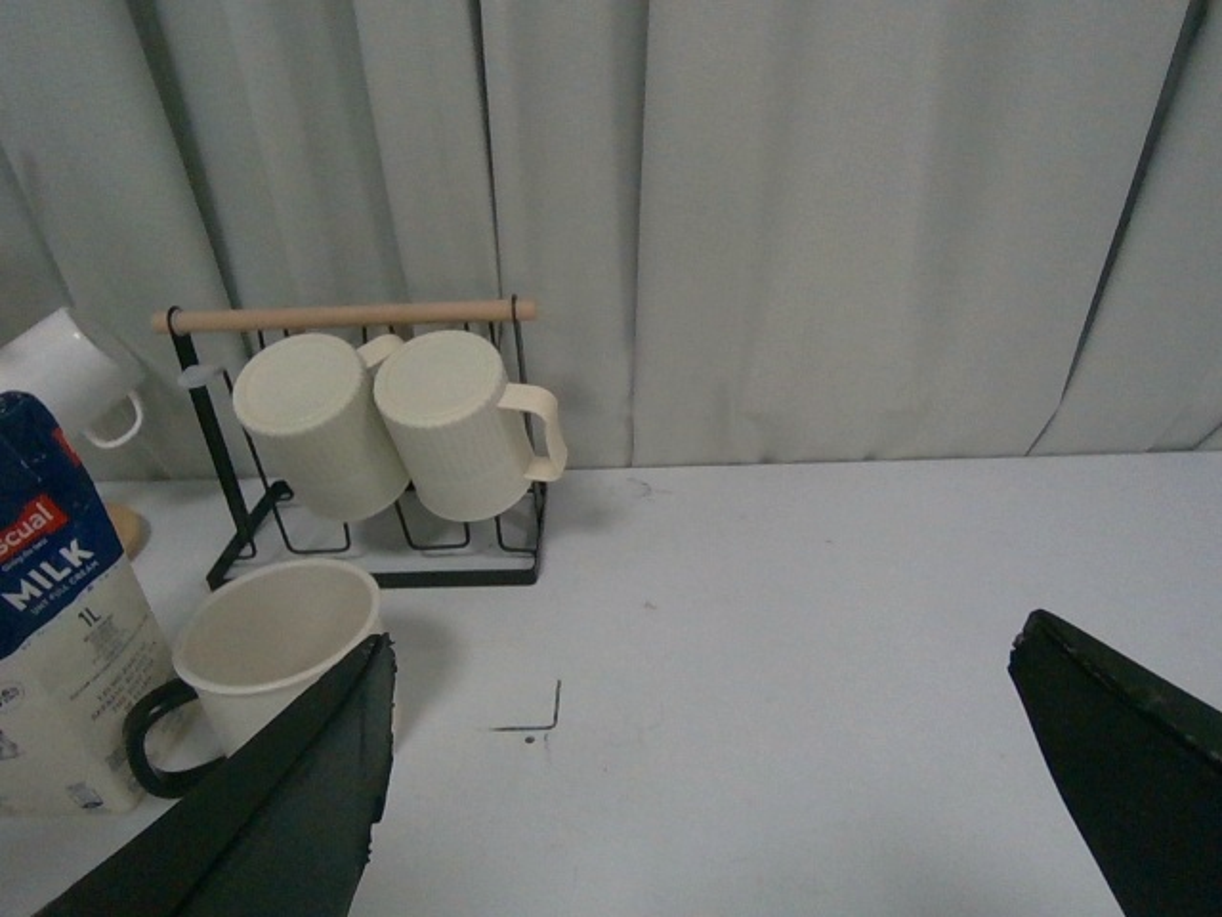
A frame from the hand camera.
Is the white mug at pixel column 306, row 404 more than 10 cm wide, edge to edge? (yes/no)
No
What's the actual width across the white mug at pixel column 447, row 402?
8.6 cm
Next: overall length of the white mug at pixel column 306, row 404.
12.0 cm
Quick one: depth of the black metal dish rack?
55.3 cm
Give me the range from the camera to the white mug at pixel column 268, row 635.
40.7 cm
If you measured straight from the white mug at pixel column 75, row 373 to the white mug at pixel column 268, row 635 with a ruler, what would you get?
24.0 cm
